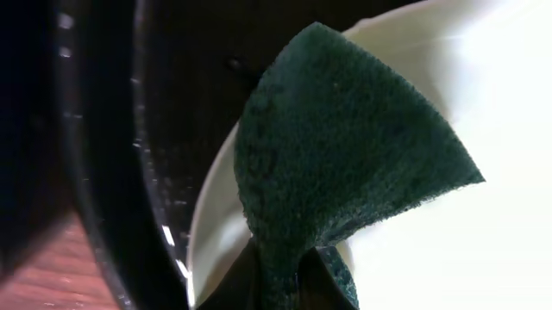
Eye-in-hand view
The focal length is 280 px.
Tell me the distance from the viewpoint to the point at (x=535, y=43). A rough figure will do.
9 cm
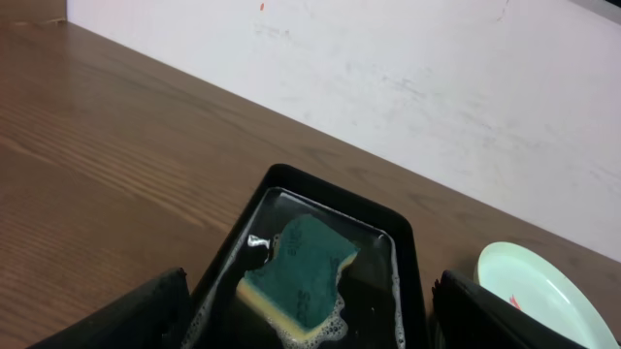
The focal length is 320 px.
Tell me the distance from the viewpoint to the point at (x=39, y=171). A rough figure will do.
29 cm
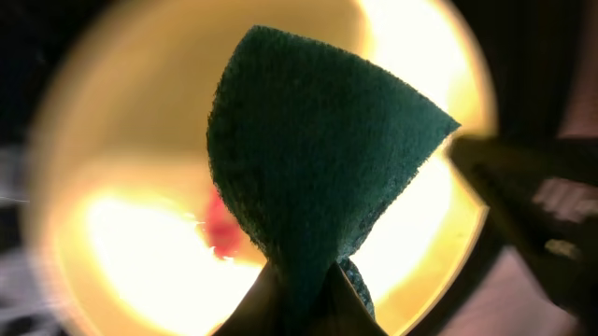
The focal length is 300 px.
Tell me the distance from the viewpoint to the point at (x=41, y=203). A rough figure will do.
9 cm
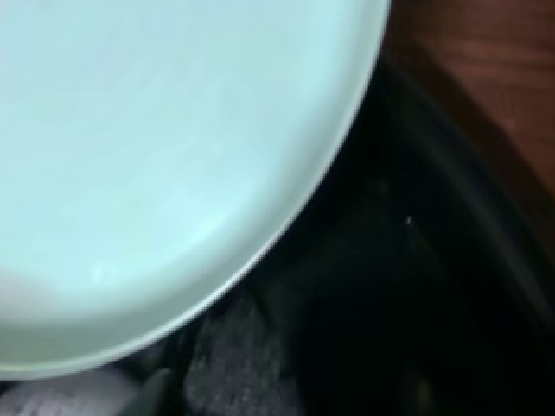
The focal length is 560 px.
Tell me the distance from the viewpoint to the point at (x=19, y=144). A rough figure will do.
15 cm
